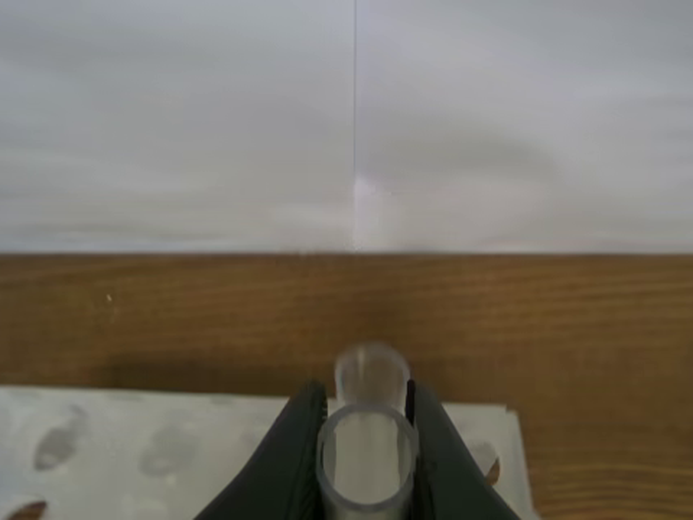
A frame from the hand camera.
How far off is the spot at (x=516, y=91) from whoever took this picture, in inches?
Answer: 9.2 in.
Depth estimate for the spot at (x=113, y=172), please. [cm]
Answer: 27.5 cm.
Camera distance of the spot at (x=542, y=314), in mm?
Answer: 284 mm.
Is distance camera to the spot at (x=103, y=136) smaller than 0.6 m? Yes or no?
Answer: Yes.
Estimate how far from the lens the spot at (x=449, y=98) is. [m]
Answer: 0.237 m.
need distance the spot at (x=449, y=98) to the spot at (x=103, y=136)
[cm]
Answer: 18.3 cm.
